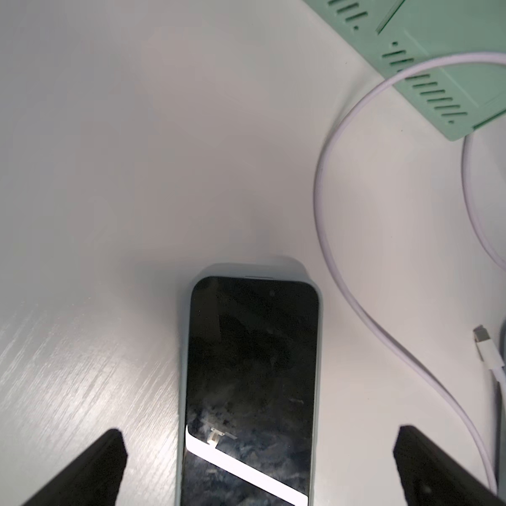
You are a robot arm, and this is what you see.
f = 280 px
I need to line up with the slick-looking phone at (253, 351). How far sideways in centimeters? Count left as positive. +0.4
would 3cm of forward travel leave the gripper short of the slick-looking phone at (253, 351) yes
